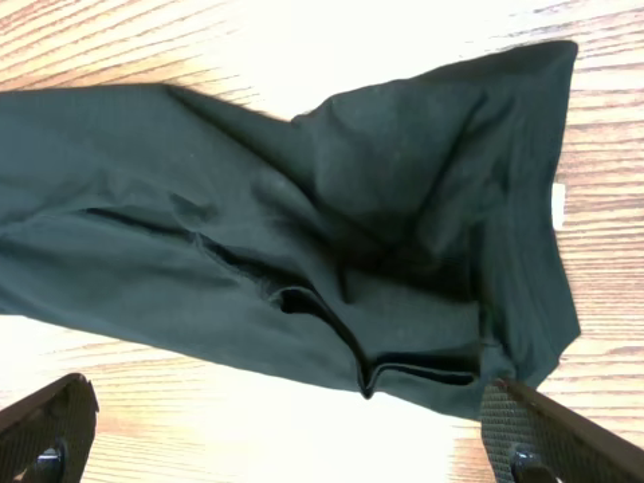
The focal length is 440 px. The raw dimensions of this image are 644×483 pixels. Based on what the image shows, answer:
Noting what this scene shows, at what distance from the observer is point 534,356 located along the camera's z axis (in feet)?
0.95

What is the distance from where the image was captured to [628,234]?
25.5 centimetres

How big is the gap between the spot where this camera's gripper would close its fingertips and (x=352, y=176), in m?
0.19

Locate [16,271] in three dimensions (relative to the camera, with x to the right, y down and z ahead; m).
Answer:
(-0.258, 0.026, 0.345)

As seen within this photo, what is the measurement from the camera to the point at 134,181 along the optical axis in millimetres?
294

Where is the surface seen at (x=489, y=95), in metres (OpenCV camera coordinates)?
(0.087, -0.077, 0.235)

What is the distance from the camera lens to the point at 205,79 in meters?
0.27

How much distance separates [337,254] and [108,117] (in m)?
0.18

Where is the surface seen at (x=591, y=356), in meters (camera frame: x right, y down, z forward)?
(0.167, 0.072, 0.284)

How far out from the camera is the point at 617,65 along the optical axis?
0.23 meters

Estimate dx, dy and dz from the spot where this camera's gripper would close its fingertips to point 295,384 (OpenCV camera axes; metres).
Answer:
(-0.013, 0.077, 0.244)

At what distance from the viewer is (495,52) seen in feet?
0.78

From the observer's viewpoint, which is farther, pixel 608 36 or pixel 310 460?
pixel 310 460

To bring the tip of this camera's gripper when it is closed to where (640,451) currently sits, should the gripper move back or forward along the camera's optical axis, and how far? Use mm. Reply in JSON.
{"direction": "back", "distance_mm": 29}

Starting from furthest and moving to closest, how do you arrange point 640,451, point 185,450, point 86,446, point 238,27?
point 185,450, point 238,27, point 86,446, point 640,451

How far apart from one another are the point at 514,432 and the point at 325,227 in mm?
198

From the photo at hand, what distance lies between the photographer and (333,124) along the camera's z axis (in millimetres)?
263

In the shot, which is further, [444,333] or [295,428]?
[295,428]

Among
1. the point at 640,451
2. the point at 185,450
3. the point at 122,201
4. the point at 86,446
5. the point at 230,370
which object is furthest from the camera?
the point at 185,450

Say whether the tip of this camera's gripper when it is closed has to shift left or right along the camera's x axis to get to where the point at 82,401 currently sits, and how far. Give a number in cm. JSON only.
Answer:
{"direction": "left", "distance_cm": 4.2}

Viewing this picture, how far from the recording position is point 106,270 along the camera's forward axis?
33.2 cm

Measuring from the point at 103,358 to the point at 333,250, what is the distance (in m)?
0.24

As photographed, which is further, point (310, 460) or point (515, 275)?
point (310, 460)

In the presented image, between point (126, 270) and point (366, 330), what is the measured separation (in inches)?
7.56

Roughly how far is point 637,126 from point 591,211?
0.05m

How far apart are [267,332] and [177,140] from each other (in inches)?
5.84

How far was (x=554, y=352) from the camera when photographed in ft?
0.94
